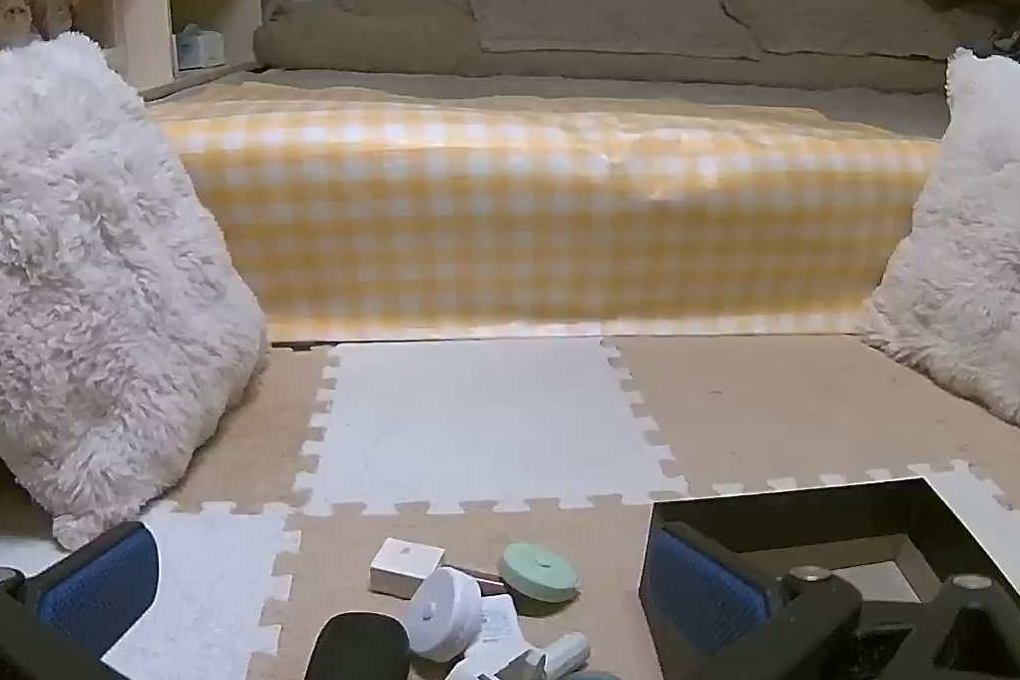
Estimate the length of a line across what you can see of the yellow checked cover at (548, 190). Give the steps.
Actual span ≈ 22.6 cm
Edges: (548, 114), (550, 325)
Span in the image = √((550 − 548)² + (325 − 114)²) = 211 px
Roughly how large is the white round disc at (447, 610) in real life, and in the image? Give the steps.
Actual span ≈ 5.3 cm
Edges: (420, 659), (468, 575)
Span in the image = √((468 − 420)² + (659 − 575)²) = 97 px
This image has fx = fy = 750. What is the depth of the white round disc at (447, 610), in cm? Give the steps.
Depth = focal length × actual span ÷ span in the image = 750 × 5.3 ÷ 97 = 41.0 cm
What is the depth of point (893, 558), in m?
0.412
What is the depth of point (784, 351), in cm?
73.7
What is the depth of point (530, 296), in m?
0.780
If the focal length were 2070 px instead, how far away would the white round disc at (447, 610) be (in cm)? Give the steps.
Depth = focal length × actual span ÷ span in the image = 2070 × 5.3 ÷ 97 = 113.1 cm
